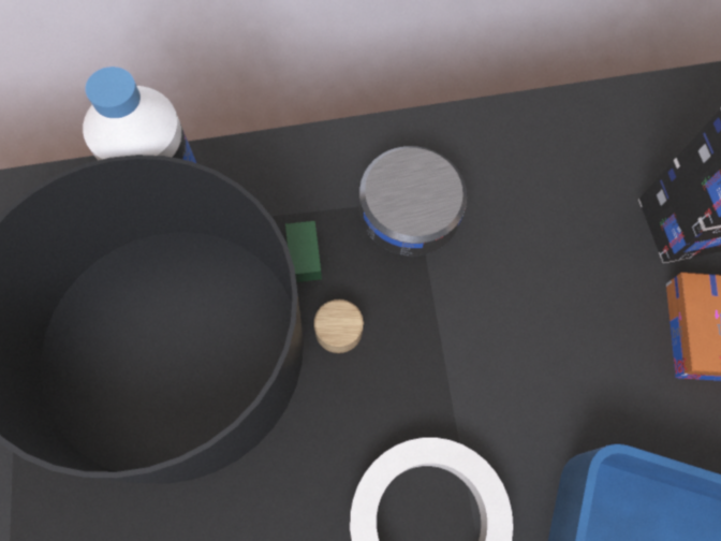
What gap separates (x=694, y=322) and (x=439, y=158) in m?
0.233

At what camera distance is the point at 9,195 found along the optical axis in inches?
22.08

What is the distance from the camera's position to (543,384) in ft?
1.690

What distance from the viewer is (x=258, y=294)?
1.744ft

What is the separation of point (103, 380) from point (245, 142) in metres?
0.223

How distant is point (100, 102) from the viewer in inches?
16.92

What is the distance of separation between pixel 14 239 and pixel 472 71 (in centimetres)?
70.2

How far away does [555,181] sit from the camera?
0.577 metres

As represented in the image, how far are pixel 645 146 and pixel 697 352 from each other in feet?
0.641

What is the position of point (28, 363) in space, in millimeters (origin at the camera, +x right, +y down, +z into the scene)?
(-232, 65, 490)

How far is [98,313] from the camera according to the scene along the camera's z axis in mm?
524

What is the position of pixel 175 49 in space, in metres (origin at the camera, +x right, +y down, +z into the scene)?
(-0.218, -0.261, 0.817)

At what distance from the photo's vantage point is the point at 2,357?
1.492 ft

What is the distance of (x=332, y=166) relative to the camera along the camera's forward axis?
1.892 feet

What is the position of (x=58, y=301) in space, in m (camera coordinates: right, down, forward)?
(-0.227, 0.023, 0.524)

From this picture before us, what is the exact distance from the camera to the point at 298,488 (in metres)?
0.486

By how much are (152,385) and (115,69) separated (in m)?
0.222
